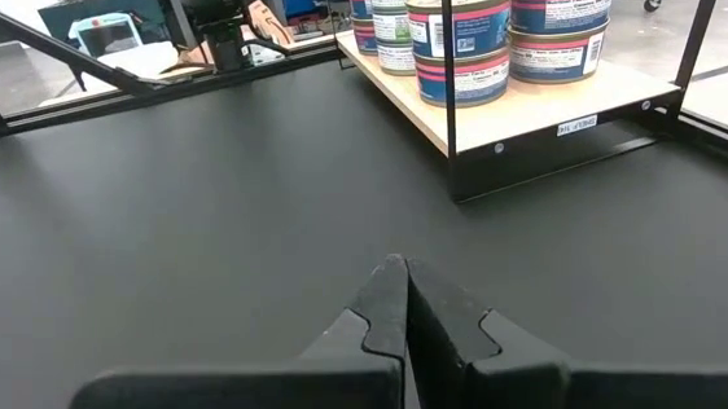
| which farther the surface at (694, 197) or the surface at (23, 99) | the surface at (23, 99) |
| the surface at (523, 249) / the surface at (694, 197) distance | 130 mm |
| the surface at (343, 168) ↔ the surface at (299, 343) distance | 190 mm |
